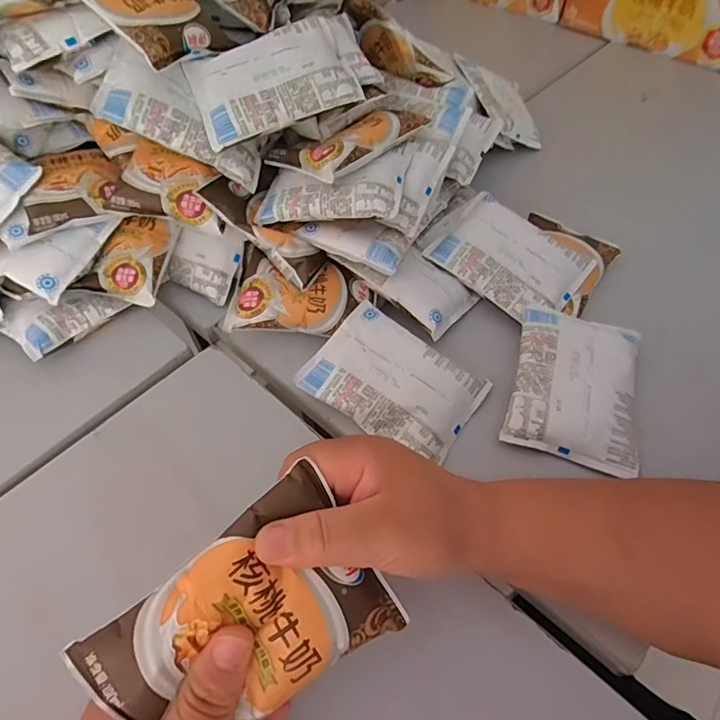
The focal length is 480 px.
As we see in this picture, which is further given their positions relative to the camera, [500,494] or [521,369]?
[521,369]

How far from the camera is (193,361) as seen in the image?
42.4 centimetres

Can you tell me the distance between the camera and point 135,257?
1.410 ft

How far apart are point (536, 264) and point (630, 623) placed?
11.09 inches

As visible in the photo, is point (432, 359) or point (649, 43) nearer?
point (432, 359)

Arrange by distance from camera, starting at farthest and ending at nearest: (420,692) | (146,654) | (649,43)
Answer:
(649,43)
(420,692)
(146,654)

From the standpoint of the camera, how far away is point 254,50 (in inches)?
15.16

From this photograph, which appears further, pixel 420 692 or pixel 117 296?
pixel 117 296

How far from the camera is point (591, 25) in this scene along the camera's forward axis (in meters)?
0.80

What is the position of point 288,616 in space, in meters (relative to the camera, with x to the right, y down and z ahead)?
(-0.032, 0.116, 0.227)

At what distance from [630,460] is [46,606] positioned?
15.74 inches

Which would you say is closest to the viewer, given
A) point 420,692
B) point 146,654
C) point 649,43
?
point 146,654

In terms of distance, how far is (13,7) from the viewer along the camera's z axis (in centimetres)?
38.8

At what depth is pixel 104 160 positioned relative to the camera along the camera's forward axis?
43.8 cm

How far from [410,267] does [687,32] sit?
2.242 feet

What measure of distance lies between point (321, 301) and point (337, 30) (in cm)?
24.1

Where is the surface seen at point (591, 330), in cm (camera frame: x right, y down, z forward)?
(19.5, -2.5, 40.1)

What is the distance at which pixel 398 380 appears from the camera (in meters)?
0.38

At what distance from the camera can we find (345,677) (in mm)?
296

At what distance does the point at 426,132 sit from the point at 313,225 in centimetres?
13.5

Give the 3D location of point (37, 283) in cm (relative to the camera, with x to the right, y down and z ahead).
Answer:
(-26.4, -6.4, 40.0)

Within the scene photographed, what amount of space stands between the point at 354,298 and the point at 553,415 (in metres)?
0.19

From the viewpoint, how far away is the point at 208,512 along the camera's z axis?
34.2 cm
